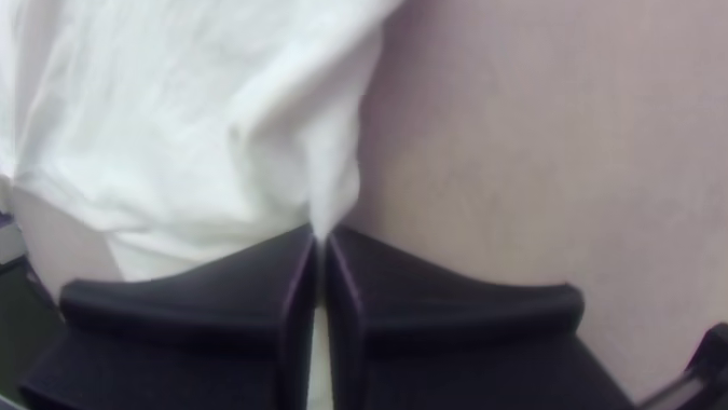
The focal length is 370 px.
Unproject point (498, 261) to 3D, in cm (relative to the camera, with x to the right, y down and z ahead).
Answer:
(4.2, 1.9, 10.9)

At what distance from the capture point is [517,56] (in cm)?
8.4

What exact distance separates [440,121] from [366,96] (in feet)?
0.074

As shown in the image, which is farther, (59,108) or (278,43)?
(59,108)

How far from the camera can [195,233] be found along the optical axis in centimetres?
14.2

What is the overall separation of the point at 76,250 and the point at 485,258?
0.332 meters

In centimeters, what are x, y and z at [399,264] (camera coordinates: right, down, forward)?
(0.7, 1.1, 6.8)

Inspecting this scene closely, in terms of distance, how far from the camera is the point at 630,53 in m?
0.071

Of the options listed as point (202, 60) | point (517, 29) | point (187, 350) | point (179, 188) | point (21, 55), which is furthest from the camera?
point (21, 55)

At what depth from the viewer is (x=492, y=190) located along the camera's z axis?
0.332 feet

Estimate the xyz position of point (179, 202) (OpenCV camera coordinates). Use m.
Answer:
(-0.074, 0.001, 0.138)

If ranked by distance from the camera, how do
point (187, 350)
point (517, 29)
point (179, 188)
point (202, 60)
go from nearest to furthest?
point (187, 350)
point (517, 29)
point (202, 60)
point (179, 188)

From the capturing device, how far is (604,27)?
2.81 inches

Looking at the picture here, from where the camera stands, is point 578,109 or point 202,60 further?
point 202,60

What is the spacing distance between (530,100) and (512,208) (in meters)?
0.031

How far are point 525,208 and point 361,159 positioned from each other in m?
0.051

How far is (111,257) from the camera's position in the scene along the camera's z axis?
217 mm

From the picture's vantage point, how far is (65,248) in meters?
0.279

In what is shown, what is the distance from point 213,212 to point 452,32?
102mm

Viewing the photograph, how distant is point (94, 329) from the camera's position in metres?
0.037

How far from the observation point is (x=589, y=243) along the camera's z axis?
9.6 cm

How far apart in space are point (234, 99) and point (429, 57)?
6.3 cm

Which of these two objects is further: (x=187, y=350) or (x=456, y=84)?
(x=456, y=84)
